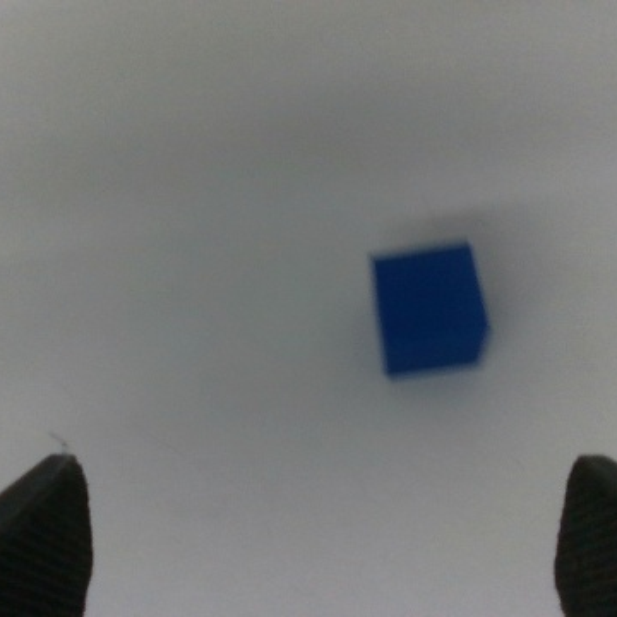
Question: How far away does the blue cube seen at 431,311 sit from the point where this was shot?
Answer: around 35.6 centimetres

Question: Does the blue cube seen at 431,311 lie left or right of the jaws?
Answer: right

